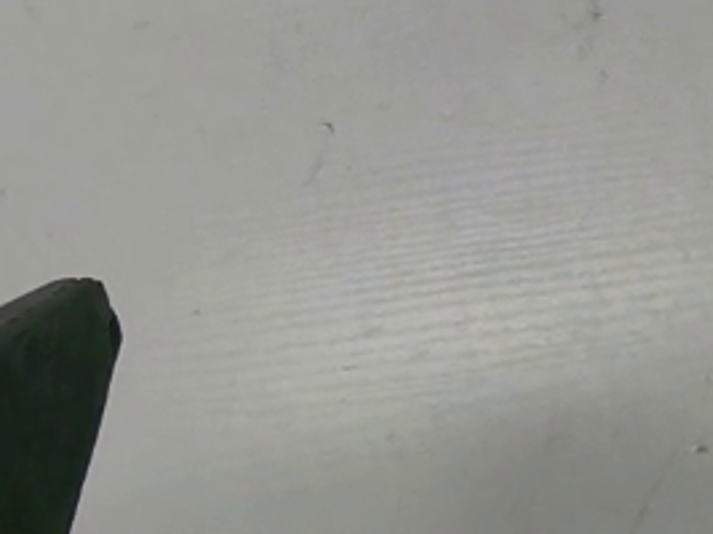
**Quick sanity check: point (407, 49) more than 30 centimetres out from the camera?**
Yes

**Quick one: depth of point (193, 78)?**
Approx. 39.6 centimetres

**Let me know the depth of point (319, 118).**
Approx. 38.8 centimetres

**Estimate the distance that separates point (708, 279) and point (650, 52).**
Approx. 7.8 centimetres

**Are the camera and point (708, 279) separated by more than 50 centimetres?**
No

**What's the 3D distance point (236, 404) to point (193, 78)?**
Approx. 11.0 centimetres

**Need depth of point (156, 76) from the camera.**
Approx. 39.7 centimetres

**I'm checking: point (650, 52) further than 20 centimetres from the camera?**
Yes

